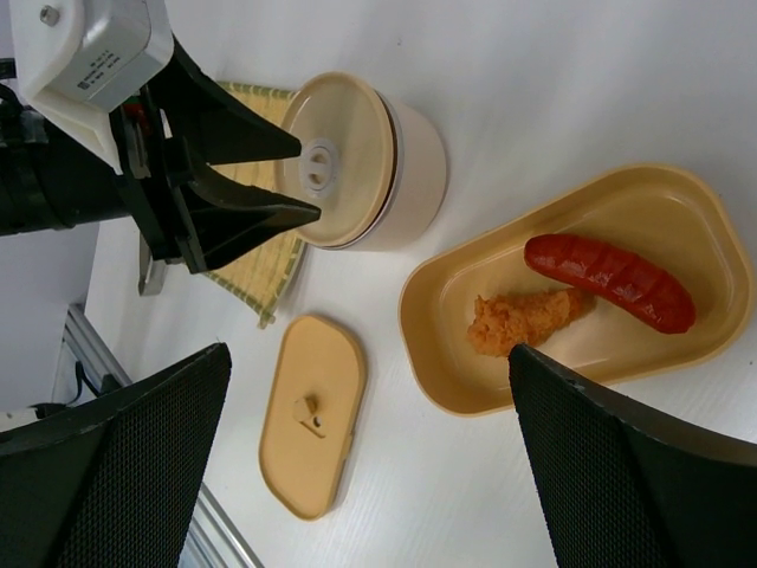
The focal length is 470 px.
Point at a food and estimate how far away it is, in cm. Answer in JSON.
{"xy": [509, 320], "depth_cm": 27.1}
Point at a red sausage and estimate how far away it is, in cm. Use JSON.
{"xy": [589, 265], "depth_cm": 24.7}
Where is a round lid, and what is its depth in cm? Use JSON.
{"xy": [343, 172], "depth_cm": 30.6}
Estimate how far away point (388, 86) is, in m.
0.369
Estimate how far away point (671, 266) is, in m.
0.245
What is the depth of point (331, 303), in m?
0.411
